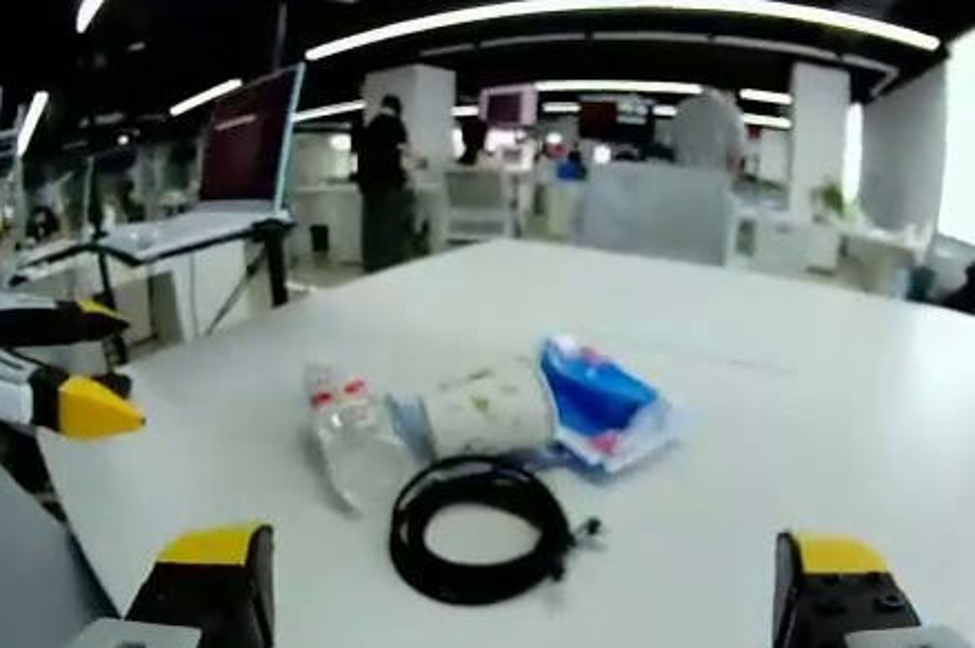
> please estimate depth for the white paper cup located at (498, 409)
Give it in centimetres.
About 30.7 cm
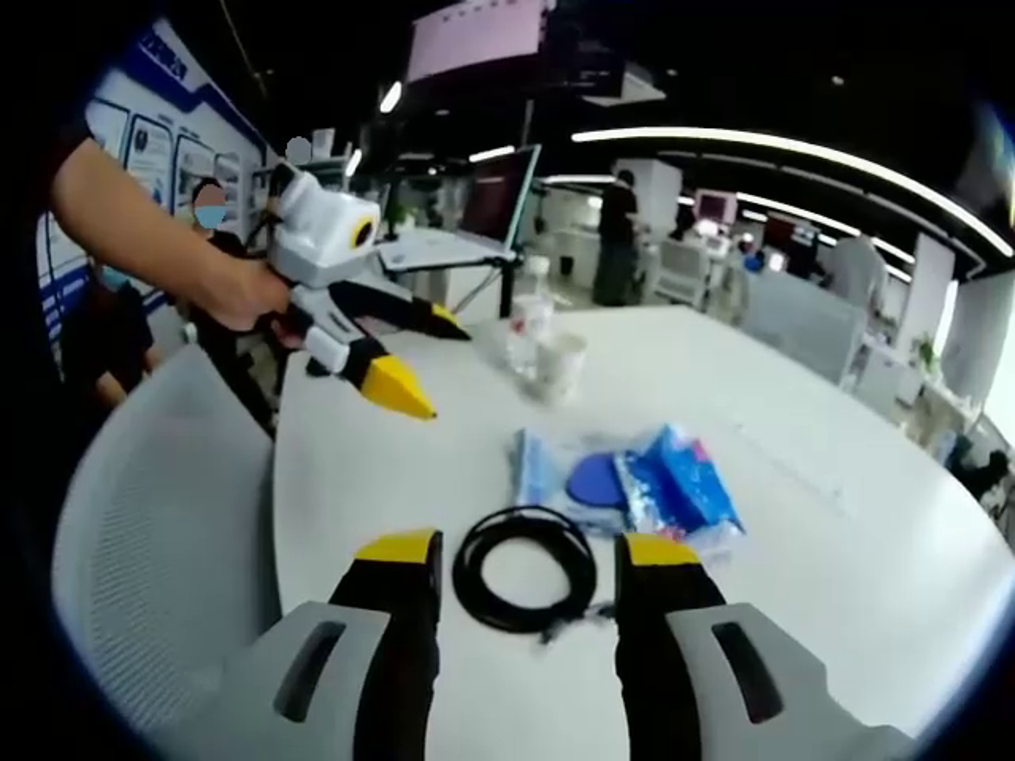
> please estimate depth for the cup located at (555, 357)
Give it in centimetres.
About 41.3 cm
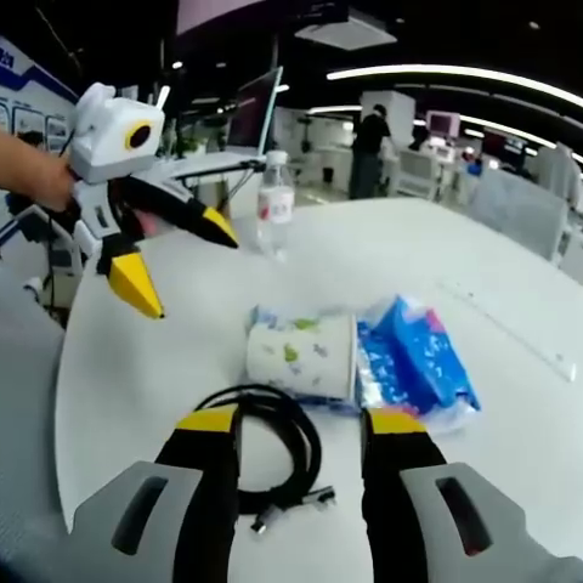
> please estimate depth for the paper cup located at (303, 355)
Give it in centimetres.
About 18.0 cm
